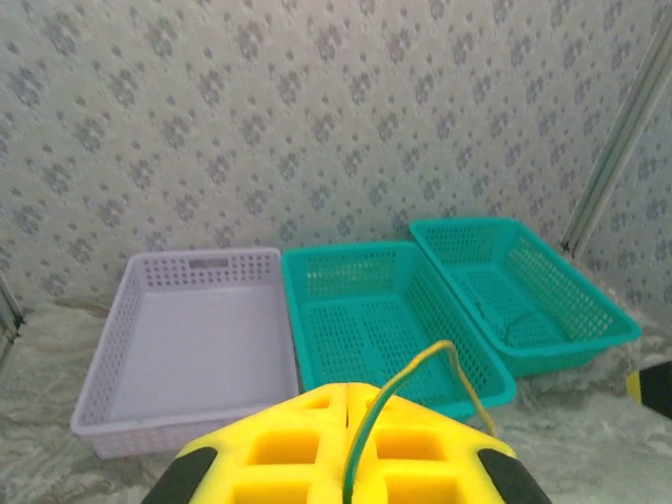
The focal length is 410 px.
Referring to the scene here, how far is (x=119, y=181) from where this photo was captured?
25.01 inches

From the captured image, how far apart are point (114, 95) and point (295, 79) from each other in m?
0.257

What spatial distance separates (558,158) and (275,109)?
2.020 feet

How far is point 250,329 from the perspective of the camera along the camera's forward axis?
2.270 feet

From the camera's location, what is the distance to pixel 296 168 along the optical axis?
2.338 ft

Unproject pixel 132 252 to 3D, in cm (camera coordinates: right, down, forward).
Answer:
(-36.0, 0.0, 70.8)

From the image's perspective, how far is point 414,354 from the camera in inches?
26.62

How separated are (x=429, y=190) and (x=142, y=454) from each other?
651 mm

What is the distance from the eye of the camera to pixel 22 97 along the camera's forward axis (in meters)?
0.538

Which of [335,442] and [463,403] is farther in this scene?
[463,403]

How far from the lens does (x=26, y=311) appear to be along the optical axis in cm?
70.3

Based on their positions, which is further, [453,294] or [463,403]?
[453,294]

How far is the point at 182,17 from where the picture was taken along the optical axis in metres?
0.541

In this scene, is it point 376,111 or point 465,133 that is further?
point 465,133

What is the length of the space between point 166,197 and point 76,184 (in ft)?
0.421

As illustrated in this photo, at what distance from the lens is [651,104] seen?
32.28 inches

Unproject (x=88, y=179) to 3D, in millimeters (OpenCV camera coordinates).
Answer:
(-383, -112, 620)

